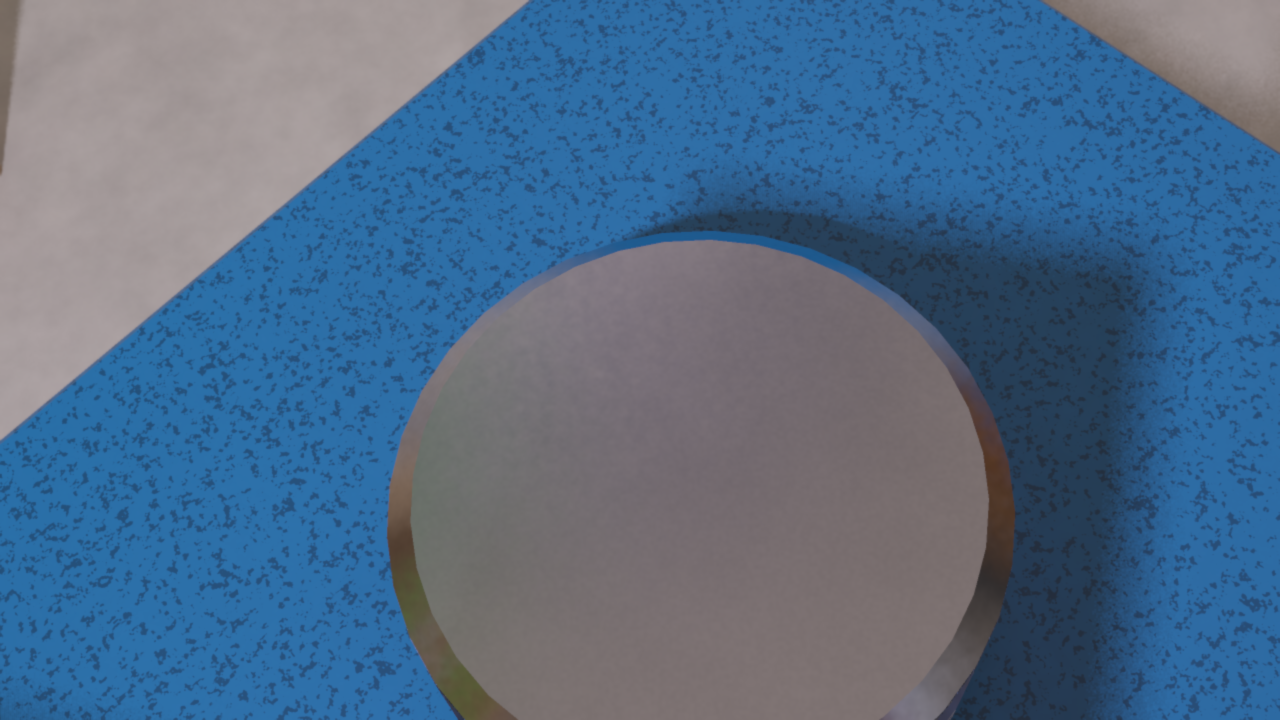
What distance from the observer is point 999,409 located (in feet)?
0.816

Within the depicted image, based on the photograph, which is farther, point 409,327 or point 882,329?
point 409,327

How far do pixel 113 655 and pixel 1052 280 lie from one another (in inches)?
6.36

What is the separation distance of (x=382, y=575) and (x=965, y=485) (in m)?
0.092

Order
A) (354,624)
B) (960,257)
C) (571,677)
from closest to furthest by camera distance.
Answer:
(571,677)
(354,624)
(960,257)

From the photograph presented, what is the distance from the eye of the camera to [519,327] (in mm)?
221

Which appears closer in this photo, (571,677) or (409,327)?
(571,677)

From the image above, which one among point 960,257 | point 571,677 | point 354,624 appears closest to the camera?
point 571,677

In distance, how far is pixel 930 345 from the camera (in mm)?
216

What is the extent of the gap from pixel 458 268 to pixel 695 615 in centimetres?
9.1

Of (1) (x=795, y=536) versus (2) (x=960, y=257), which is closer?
(1) (x=795, y=536)

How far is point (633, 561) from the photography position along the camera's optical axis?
204mm

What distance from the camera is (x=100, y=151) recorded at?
135.6 centimetres

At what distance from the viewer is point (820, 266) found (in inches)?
8.75

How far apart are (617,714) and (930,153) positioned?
0.404 ft

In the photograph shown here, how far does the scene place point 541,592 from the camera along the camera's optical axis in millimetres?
203

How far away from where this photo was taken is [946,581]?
0.657 feet

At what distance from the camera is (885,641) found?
0.197 meters

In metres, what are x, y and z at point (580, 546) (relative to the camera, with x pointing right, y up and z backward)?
(-0.008, -0.025, -0.205)

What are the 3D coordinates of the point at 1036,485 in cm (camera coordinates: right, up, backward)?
(6.2, -2.0, -24.3)

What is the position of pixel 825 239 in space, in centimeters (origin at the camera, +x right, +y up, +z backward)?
(3.2, 2.0, -26.5)

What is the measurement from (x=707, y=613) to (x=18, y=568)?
0.116 m

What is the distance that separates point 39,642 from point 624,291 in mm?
107
